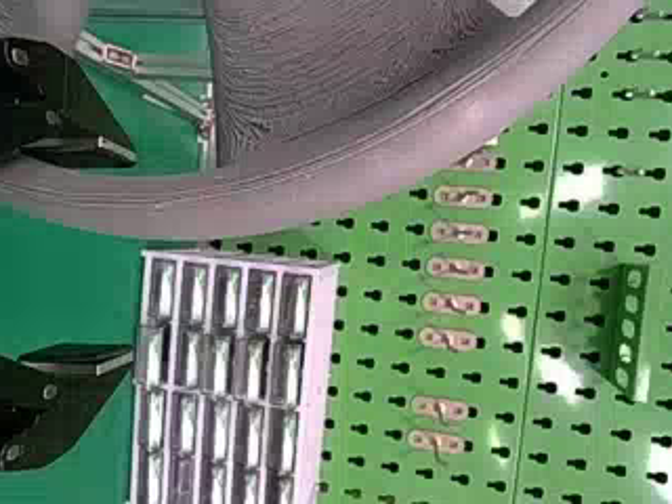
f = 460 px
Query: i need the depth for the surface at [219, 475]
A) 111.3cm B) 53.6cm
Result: B) 53.6cm
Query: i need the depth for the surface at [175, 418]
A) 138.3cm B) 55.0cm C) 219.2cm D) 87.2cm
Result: B) 55.0cm
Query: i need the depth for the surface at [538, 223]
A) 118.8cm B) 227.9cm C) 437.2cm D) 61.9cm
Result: D) 61.9cm
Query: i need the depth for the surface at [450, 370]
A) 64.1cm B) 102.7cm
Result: A) 64.1cm
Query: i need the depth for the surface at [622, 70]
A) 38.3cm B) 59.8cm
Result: B) 59.8cm
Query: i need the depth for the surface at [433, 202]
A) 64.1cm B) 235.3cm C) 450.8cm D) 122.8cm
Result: A) 64.1cm
